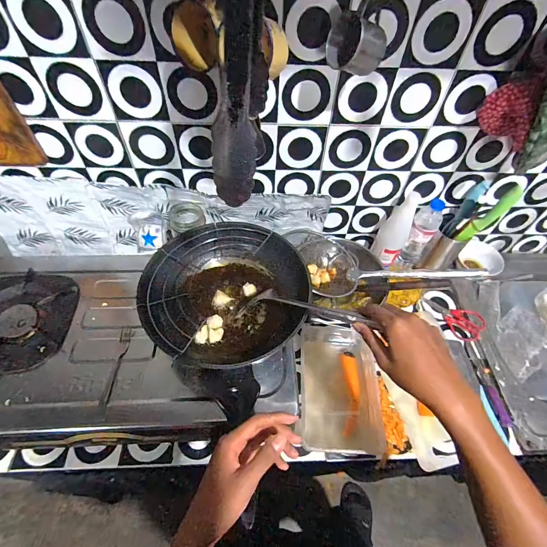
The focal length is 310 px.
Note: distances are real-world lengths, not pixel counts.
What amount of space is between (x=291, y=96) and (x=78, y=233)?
64.4 centimetres

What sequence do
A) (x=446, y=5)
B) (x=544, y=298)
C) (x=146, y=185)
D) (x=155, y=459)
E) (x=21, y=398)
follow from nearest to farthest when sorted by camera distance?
(x=446, y=5), (x=21, y=398), (x=155, y=459), (x=146, y=185), (x=544, y=298)

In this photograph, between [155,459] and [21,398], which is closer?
[21,398]

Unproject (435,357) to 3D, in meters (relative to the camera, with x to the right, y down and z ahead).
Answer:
(0.178, 0.092, 0.342)

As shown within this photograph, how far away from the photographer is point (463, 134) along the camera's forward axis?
63.0 cm

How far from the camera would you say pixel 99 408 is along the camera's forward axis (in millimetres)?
547

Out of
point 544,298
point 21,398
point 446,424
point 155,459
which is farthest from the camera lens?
point 544,298

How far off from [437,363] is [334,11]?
508 mm

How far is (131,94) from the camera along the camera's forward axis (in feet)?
1.799

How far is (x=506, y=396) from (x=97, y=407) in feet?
2.773

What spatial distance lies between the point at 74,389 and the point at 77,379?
19 millimetres

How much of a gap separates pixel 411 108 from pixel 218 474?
0.659m

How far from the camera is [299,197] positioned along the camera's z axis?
728 millimetres

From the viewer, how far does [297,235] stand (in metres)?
0.853

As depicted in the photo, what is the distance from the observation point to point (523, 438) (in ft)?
2.140

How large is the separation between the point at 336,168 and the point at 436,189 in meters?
0.255

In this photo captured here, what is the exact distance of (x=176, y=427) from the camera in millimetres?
614

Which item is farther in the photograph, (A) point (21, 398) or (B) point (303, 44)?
(A) point (21, 398)

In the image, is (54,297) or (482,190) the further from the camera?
(482,190)

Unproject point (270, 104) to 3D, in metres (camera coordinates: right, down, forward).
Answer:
(-0.006, -0.309, 0.571)

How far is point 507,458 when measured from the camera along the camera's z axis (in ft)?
1.012

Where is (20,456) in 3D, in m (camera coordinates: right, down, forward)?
(-0.495, 0.357, 0.608)

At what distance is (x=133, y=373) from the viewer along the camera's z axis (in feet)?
1.921
